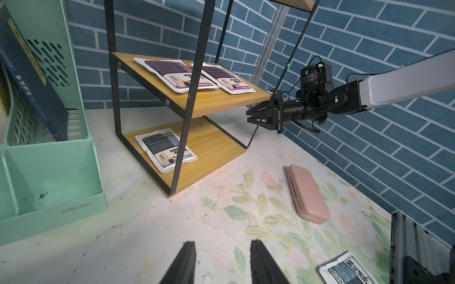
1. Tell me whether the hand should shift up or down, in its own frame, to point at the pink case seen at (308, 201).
Down
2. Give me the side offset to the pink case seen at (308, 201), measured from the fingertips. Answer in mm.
Right 205 millimeters
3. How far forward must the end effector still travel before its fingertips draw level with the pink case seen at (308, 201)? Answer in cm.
22.5 centimeters
